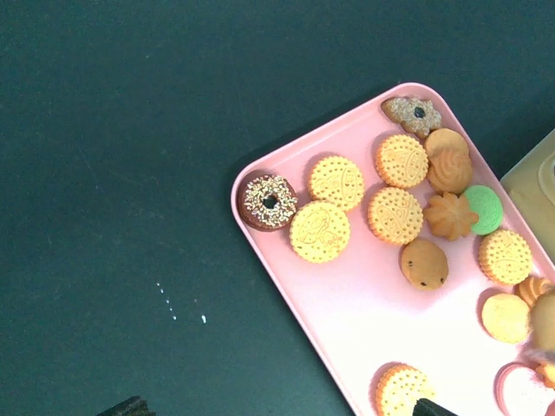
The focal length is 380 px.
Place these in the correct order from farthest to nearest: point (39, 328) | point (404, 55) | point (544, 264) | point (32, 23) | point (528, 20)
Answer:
point (528, 20) > point (404, 55) > point (544, 264) > point (32, 23) > point (39, 328)

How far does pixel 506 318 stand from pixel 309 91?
253 mm

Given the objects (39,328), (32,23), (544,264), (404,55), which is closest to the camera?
(39,328)

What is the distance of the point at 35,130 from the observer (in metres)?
0.277

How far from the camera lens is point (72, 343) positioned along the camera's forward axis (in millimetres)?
251

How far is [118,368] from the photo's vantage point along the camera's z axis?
0.253 metres

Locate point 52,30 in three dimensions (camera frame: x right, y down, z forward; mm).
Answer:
(-176, -139, 296)

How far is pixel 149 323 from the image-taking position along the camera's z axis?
10.36 inches

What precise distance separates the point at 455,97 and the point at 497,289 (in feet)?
0.596

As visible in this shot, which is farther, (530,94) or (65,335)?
(530,94)

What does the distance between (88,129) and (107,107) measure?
0.022 m

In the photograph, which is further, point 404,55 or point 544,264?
point 404,55

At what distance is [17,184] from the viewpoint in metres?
0.266

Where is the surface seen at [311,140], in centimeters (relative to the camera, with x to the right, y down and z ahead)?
(2.8, -5.5, 31.1)

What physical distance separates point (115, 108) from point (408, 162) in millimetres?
239

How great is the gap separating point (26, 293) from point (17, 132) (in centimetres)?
11.6

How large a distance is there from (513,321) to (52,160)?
0.385 m

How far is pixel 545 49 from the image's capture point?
0.398 m

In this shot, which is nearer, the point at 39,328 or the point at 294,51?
the point at 39,328

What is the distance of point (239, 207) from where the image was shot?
0.915 ft

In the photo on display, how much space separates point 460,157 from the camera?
12.65 inches

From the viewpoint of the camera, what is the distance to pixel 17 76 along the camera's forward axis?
28.3 cm

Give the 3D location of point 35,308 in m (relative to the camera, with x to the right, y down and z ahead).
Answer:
(-0.162, 0.067, 0.252)
